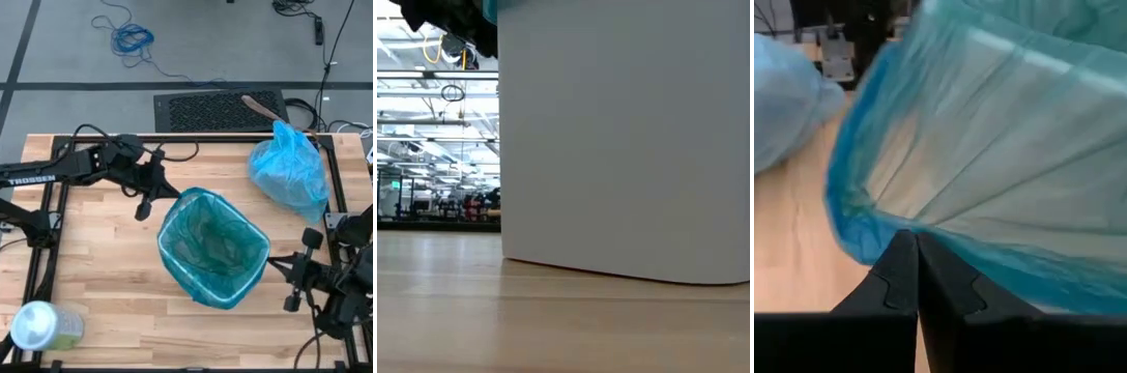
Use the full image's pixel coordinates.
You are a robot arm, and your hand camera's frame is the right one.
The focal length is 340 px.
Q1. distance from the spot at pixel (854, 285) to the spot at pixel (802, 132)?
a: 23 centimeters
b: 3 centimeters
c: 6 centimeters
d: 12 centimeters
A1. a

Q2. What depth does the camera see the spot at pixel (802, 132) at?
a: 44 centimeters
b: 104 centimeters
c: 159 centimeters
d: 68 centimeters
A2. a

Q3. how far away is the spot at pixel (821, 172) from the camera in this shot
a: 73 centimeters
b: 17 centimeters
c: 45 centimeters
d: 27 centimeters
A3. c

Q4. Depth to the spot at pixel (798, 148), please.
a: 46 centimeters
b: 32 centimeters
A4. a

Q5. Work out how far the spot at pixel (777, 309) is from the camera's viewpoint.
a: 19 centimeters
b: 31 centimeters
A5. b

